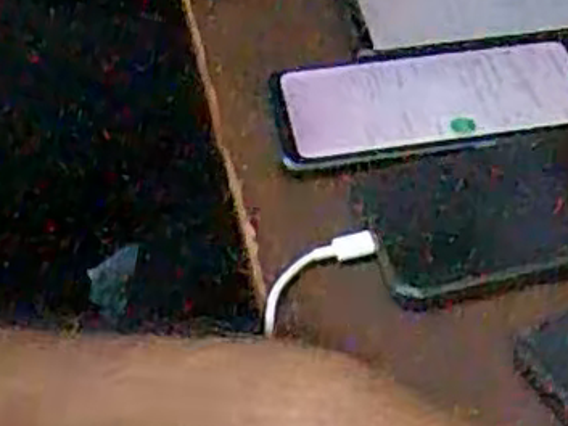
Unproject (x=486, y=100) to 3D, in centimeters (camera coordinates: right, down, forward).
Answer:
(10.3, -5.7, 51.2)

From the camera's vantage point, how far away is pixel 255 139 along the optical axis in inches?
20.06

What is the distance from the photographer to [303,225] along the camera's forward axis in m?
0.494

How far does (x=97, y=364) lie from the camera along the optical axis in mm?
312

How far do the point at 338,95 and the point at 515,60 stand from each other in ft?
0.318

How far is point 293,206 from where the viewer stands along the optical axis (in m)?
0.494

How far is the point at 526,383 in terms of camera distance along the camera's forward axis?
39.7cm

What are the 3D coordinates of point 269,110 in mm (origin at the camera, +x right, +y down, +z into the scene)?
(-7, -53, 532)

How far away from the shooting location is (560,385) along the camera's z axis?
0.394 m

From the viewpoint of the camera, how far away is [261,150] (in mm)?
502

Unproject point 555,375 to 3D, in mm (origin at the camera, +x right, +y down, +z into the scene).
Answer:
(107, 64, 397)

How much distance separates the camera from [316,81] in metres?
0.539

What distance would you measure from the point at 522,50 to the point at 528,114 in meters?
0.046

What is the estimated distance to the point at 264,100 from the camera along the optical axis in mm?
549
